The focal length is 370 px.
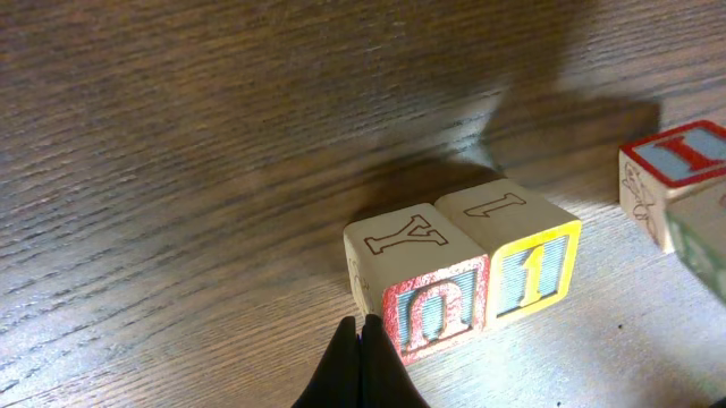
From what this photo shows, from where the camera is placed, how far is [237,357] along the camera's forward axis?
11.8cm

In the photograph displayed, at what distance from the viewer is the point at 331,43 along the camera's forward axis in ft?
0.286

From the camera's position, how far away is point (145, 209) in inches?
3.49

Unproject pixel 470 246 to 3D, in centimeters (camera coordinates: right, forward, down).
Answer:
(2.8, 9.8, 1.1)

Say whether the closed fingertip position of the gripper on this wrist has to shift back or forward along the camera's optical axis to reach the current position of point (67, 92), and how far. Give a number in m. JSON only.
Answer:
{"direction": "back", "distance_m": 0.021}

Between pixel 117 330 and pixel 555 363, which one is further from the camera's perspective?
pixel 555 363

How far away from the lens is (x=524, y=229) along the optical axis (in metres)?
0.102

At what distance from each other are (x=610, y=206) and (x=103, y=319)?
0.597 feet

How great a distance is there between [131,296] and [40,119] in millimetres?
47

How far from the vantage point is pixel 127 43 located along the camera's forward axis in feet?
0.242

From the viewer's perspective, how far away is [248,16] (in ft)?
0.260

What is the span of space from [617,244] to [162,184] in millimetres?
181

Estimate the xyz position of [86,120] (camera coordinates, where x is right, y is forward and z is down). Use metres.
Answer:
(-0.059, 0.077, -0.018)

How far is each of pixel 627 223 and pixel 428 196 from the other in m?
0.106

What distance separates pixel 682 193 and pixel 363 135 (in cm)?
10.5

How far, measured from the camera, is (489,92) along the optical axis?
108 millimetres

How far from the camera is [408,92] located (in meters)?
0.099

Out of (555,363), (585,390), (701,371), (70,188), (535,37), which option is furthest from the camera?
(701,371)

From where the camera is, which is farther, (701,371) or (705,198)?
(701,371)

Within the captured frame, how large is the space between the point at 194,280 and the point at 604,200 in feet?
0.500

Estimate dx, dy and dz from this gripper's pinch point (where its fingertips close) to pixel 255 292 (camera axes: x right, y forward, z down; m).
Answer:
(-0.031, 0.015, -0.007)

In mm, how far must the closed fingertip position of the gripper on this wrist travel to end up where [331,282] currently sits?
26

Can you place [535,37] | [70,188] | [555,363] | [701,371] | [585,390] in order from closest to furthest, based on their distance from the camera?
[70,188], [535,37], [555,363], [585,390], [701,371]

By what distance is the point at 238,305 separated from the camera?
0.359ft

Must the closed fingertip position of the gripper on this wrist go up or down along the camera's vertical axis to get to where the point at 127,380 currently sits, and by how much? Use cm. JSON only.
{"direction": "down", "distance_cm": 1.8}

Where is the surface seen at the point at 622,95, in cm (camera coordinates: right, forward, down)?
(8.9, 12.6, -3.8)
